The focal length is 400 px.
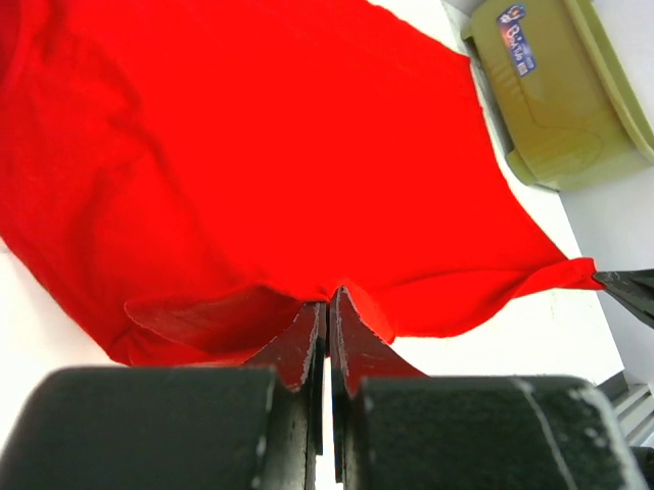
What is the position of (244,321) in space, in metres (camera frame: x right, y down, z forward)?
(-0.036, 0.030, 0.162)

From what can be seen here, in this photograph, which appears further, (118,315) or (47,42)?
(47,42)

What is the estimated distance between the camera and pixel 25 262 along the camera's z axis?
21.1 centimetres

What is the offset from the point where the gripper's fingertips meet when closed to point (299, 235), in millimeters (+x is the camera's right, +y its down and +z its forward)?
(-25, -28, 181)

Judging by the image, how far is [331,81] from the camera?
1.411 feet

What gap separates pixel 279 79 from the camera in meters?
0.379

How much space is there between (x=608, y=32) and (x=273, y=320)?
92.7 centimetres

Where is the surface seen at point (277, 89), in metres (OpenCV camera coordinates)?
(-0.051, -0.146, 0.372)

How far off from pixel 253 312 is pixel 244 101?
0.240 metres

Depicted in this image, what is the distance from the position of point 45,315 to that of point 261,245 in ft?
0.457

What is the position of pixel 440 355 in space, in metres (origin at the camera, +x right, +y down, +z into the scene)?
(0.107, 0.108, 0.395)

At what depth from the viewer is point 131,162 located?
0.261 metres

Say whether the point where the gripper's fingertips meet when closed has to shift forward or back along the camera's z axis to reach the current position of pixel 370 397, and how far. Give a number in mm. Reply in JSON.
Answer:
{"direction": "back", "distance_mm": 116}

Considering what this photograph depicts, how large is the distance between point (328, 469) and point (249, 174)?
26.0 centimetres

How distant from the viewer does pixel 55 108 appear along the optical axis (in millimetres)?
243

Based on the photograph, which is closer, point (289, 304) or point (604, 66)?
point (289, 304)

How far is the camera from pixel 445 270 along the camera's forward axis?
43.5 cm

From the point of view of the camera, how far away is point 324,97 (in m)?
0.413

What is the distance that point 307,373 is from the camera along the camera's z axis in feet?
0.243

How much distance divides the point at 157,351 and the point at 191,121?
0.573 feet

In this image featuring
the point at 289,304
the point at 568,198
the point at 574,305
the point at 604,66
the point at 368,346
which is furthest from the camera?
the point at 568,198

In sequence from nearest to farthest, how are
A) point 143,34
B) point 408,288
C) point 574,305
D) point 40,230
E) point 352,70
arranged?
point 40,230 < point 143,34 < point 408,288 < point 352,70 < point 574,305

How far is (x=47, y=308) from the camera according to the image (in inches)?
8.37

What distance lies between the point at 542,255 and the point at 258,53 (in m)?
0.461

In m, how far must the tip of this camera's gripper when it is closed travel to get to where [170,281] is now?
0.142

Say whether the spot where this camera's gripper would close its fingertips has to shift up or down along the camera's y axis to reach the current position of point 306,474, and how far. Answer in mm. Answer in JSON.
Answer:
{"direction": "down", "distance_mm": 20}
